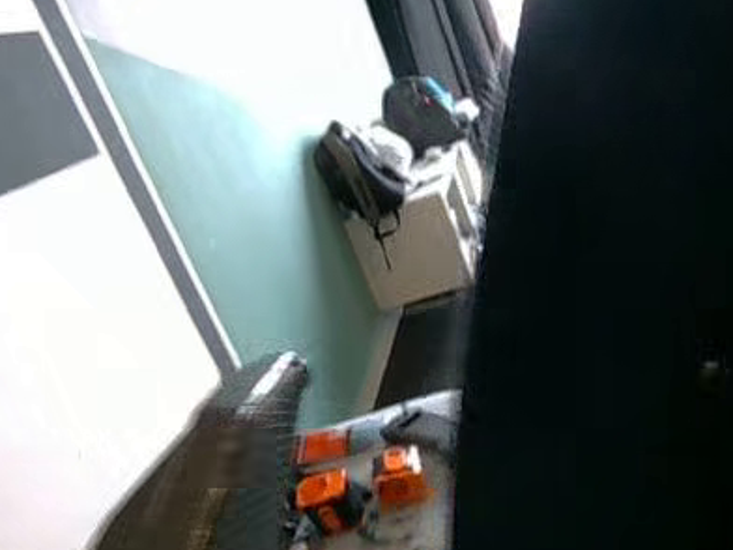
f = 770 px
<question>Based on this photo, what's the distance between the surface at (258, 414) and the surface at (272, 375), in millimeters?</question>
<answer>14 millimeters</answer>
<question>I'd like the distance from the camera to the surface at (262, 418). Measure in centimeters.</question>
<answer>9.1 centimeters</answer>
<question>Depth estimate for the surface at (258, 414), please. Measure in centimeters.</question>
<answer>9.1 centimeters</answer>
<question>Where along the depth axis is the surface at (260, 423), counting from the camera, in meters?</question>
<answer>0.090 meters</answer>
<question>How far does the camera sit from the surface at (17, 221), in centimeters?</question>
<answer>116.3 centimeters</answer>
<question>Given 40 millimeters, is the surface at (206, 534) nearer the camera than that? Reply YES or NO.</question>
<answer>NO</answer>
